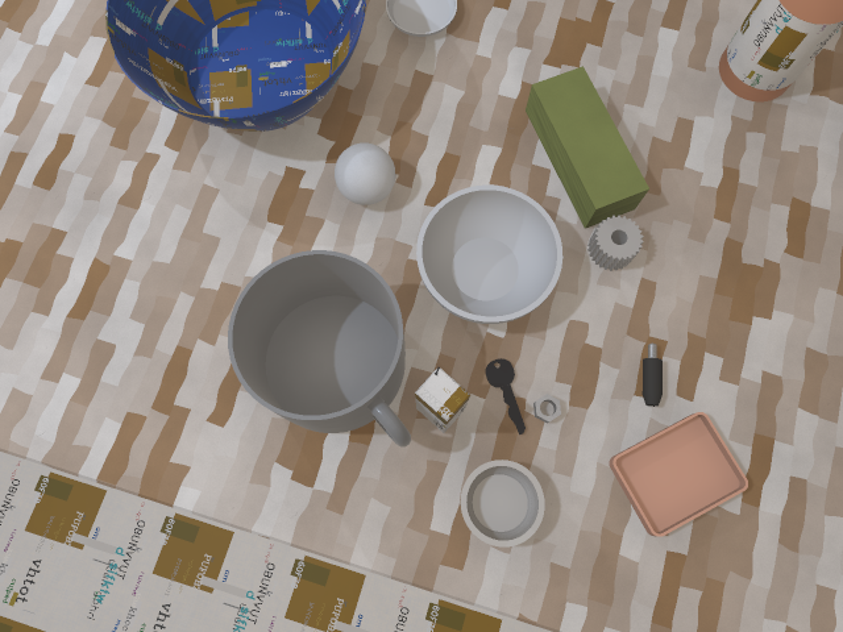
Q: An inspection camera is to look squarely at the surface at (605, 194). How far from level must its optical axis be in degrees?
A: 90
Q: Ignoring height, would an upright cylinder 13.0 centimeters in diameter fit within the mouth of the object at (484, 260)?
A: No.
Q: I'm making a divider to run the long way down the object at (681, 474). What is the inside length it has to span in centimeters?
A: 6.8
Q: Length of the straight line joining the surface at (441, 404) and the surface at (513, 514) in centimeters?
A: 9.9
